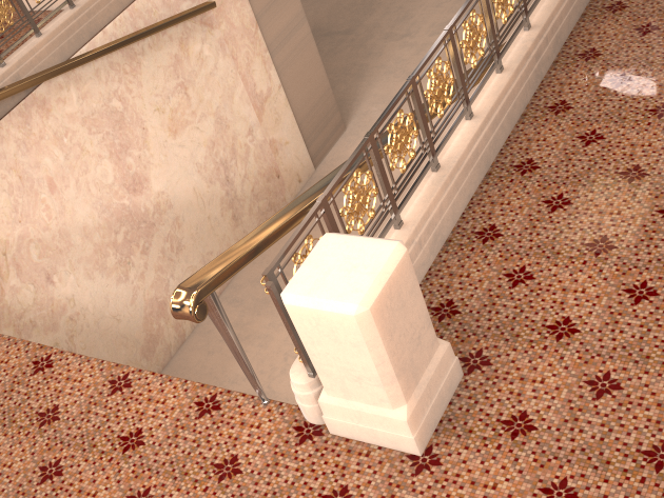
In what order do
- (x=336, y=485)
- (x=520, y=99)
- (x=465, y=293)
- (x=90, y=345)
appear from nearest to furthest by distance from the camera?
(x=336, y=485)
(x=465, y=293)
(x=520, y=99)
(x=90, y=345)

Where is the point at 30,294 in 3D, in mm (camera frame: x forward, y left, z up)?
(7779, 2499, -381)

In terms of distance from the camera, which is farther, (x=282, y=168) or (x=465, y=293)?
(x=282, y=168)

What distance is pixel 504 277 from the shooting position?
4329 millimetres

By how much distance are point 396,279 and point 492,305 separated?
0.95 meters

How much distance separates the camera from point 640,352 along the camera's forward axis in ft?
12.3

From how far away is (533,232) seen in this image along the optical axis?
4506 mm

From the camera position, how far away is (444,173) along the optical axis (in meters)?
4.66

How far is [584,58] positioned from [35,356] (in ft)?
11.7

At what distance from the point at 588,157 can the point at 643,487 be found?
205 centimetres

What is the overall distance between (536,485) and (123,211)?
5924 mm

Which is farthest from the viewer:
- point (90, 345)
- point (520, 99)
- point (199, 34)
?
point (199, 34)

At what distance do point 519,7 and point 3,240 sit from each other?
4474 millimetres

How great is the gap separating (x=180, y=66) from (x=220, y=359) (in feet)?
9.28

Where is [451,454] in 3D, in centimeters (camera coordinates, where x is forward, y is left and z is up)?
(365, -48, -82)

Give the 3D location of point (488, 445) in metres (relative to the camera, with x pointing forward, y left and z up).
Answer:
(3.63, -0.62, -0.78)

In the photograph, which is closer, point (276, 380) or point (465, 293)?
point (465, 293)

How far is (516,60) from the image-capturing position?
17.2 feet

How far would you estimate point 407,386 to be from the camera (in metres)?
3.58

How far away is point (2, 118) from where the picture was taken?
7.41 m

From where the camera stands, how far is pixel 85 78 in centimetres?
806

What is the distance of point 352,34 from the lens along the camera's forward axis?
44.1 feet

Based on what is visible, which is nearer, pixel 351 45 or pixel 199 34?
pixel 199 34
